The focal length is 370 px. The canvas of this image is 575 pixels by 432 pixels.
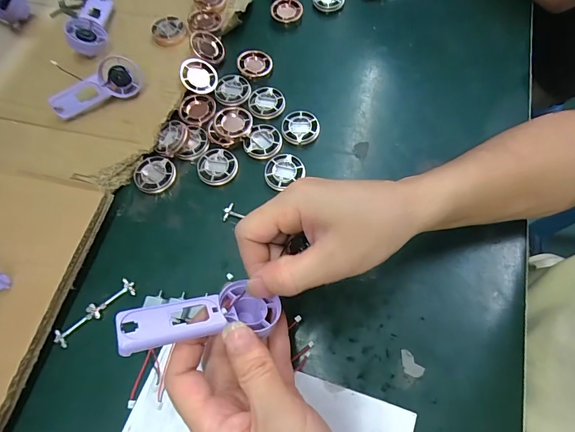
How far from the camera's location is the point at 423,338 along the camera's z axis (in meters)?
0.300

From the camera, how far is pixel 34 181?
0.366m

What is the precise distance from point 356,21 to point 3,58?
1.375 ft

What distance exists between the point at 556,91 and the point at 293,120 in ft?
1.748

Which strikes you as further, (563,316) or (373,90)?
(373,90)

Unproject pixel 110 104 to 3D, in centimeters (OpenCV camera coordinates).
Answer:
(-18.7, -11.9, 41.3)

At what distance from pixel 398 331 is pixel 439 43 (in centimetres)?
34.9

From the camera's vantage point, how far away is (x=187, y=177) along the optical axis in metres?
0.386

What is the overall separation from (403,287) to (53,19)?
514 millimetres

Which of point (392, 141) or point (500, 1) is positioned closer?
point (392, 141)

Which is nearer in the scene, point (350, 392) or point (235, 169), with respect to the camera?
point (350, 392)

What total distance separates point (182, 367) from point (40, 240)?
0.207 metres

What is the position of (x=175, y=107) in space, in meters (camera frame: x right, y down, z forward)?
(-0.118, -0.116, 0.406)

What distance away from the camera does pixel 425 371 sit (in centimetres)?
28.8

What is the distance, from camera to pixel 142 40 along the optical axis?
453mm

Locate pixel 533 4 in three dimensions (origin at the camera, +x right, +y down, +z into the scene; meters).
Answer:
(0.314, -0.269, 0.437)

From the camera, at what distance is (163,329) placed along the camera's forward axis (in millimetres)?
212

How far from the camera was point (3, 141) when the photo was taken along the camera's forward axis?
1.338 ft

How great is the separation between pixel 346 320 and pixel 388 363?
0.156 feet

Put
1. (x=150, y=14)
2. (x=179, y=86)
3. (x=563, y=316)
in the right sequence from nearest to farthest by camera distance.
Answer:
(x=563, y=316)
(x=179, y=86)
(x=150, y=14)

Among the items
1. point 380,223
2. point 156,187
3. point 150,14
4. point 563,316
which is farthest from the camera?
point 150,14

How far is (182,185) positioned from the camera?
38.3 centimetres

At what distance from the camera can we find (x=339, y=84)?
0.414 metres
